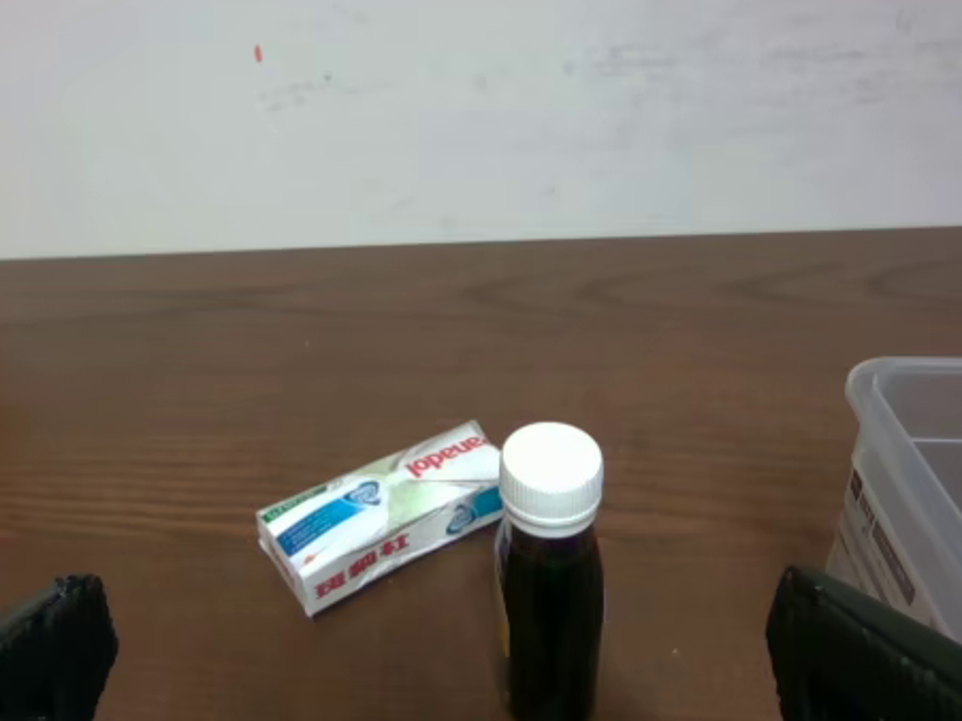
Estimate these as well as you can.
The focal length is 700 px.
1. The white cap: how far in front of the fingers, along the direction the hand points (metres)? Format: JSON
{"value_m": 0.094}
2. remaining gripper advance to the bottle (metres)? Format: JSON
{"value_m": 0.082}
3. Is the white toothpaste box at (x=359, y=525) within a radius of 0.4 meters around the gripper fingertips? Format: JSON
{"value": true}
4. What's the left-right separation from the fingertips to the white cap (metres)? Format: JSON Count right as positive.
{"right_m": 0.037}
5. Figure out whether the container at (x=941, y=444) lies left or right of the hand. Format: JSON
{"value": "right"}
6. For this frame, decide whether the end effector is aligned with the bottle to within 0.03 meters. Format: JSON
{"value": false}
